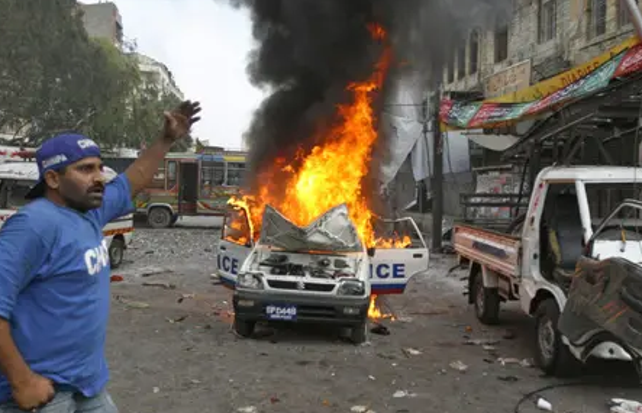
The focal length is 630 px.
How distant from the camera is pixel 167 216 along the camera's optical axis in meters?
23.3

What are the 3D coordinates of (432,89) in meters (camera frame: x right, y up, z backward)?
(2.40, 2.51, -13.31)

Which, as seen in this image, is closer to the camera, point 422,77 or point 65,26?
point 422,77

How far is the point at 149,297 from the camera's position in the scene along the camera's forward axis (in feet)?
33.8

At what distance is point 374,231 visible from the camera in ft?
28.8

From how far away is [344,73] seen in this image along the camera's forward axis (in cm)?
1047

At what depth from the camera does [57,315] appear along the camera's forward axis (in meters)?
2.25

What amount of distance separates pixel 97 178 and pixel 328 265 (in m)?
5.14

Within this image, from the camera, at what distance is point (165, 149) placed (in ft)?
10.3

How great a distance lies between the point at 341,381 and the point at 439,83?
32.0 ft

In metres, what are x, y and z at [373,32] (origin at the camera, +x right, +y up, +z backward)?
(0.91, 2.98, -10.82)

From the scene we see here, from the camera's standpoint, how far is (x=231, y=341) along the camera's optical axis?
735cm

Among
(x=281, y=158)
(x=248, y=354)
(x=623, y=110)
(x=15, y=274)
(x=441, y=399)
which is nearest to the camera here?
(x=15, y=274)

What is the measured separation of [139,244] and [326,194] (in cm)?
987

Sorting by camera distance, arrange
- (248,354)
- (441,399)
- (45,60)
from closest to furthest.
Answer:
(441,399)
(248,354)
(45,60)

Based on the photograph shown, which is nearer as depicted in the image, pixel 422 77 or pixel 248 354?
pixel 248 354

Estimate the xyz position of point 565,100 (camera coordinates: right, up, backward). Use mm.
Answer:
(4561, 1976, -11341)

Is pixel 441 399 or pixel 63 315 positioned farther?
pixel 441 399

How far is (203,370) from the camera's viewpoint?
6.16 meters

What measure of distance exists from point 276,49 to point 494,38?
12.4 meters

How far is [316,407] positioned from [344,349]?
6.37ft

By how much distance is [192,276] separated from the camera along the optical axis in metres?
12.7

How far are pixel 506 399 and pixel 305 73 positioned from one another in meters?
7.05
